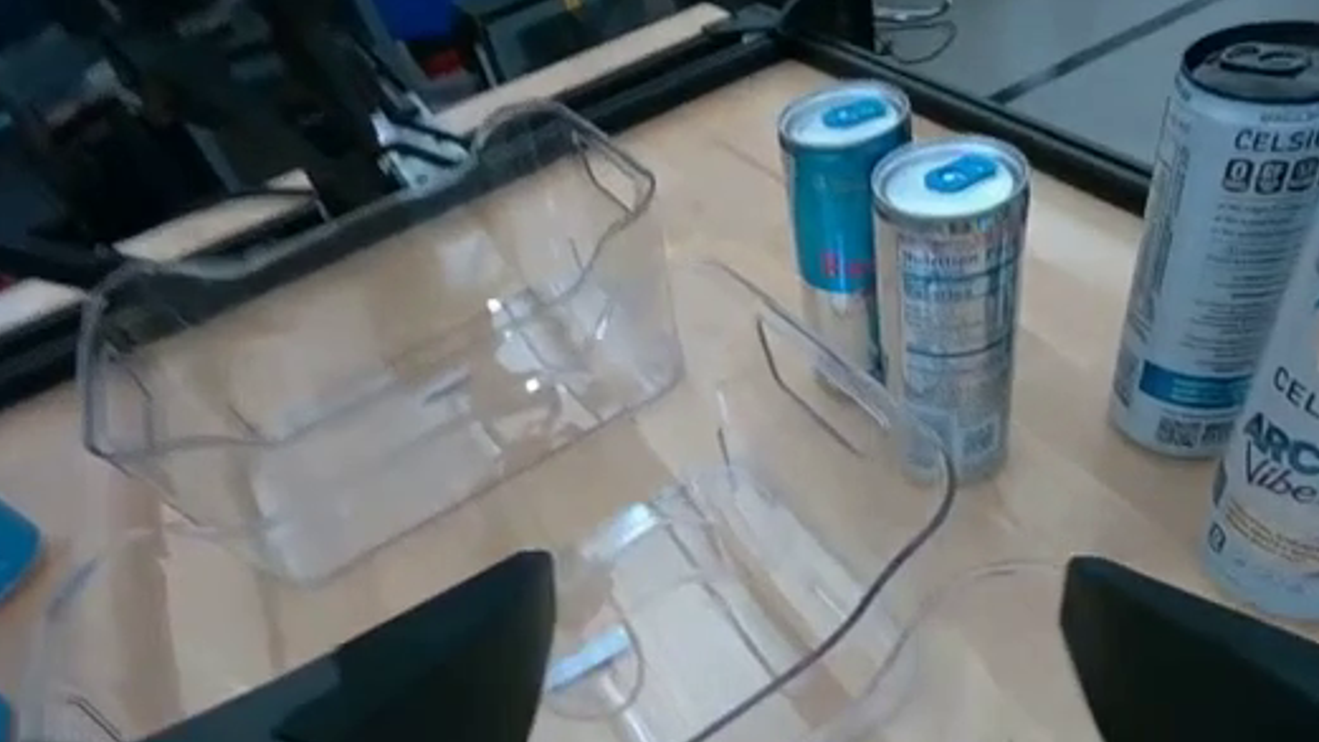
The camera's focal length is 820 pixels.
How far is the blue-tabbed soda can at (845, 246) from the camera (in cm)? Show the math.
Real span ≈ 11.6 cm
Opposite edges: (845, 84), (845, 358)
Span in pixels = 358 - 84 = 274 px
Depth = focal length · real span / span in pixels = 820 · 11.6 / 274 = 34.7 cm
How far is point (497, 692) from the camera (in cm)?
8.7
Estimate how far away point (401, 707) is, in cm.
6.8
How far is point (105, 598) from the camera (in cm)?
40.0
